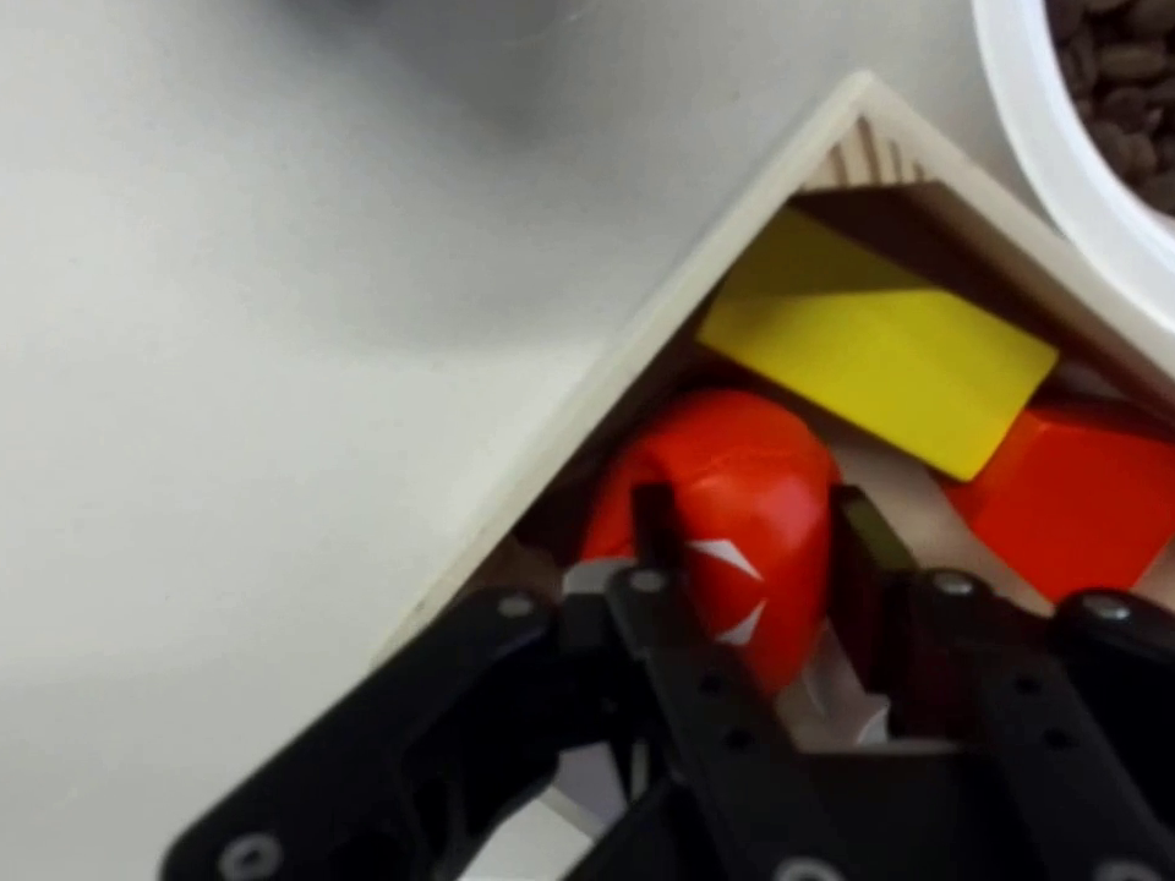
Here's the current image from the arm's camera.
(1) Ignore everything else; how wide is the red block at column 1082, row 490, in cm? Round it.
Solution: 3
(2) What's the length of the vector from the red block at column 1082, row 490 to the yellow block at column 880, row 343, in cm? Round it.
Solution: 4
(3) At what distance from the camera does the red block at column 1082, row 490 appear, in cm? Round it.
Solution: 16
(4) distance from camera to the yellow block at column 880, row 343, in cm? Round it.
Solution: 17
